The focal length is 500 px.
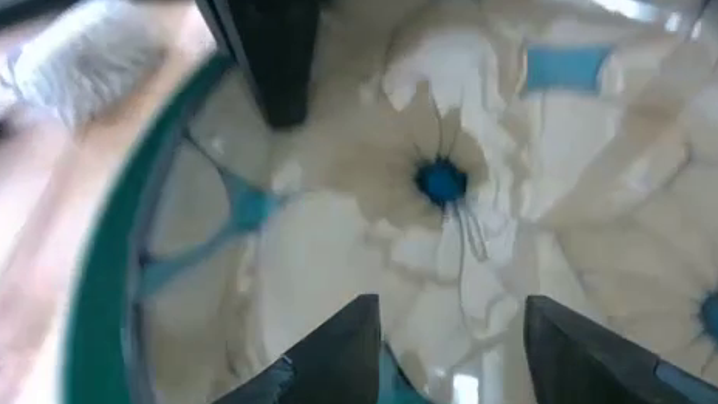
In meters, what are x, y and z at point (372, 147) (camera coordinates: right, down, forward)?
(0.005, -0.018, 0.174)

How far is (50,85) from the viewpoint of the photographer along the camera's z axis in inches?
12.07

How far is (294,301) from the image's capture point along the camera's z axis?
5.98 inches

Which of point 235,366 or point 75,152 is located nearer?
point 235,366

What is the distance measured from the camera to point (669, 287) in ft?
0.413

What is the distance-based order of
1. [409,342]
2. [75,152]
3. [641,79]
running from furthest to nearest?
1. [75,152]
2. [641,79]
3. [409,342]

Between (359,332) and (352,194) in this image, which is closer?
(359,332)

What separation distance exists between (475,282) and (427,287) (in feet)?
0.046

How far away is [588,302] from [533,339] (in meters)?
0.046

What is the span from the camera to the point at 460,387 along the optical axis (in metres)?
0.126

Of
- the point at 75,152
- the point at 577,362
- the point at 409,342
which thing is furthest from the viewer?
the point at 75,152

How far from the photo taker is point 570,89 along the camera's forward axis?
163mm

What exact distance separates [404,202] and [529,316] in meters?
0.073

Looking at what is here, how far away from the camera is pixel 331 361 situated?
0.072m

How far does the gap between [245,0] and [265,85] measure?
2.5 centimetres

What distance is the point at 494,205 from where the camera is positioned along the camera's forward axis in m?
0.153

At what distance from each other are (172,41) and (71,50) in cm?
5.6

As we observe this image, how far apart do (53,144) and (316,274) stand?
25.1cm

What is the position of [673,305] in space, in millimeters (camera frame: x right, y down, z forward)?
(83, 27, 123)

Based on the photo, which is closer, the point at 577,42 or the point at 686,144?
the point at 686,144

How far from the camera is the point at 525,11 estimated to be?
178 millimetres

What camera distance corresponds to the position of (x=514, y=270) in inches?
5.52

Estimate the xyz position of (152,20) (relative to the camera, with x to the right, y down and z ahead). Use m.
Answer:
(-0.127, -0.112, 0.329)
